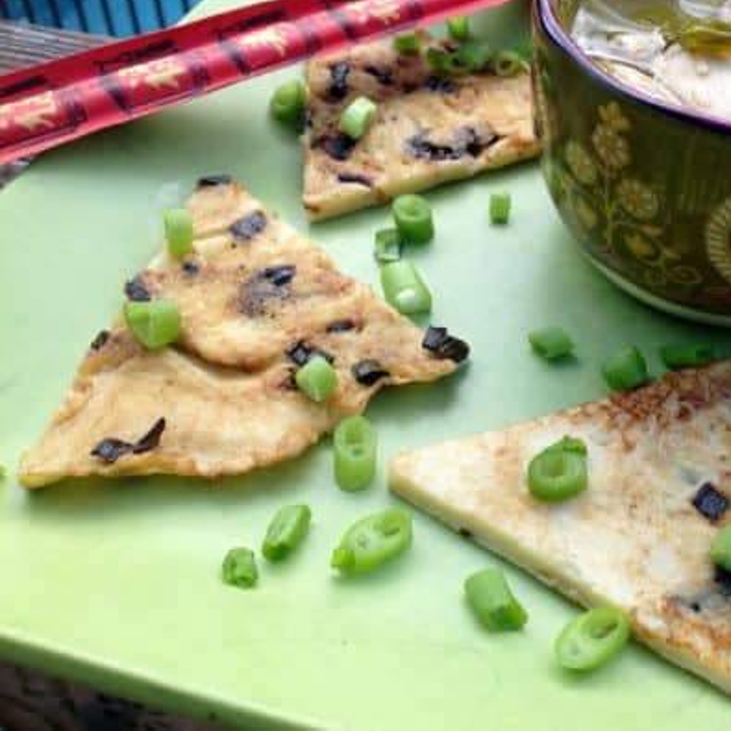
How far is the green onion garnish at (372, 541) located from the triangular pancake slice at (228, 356)? Tell me briefly. Approximately 6.3cm.
Estimate the real-world distance between pixel (689, 193) and pixel (526, 295). Tell me briefly. Around 6.1cm.
Which of the two, the green onion garnish at (372, 541) or pixel (526, 295), is further from the camera? Tell me briefly. Pixel (526, 295), I'd say.
How far off is pixel (337, 522) from whoever took this picture? Tell me briefly. Its depth is about 34.2cm.
How far into the scene is the triangular pancake slice at (228, 356), counting from the camera? Tell me briefly. About 37.0cm.
What's the range from the camera to pixel (309, 311)? Tell me briefly. The camera is 38.4cm from pixel (309, 311).
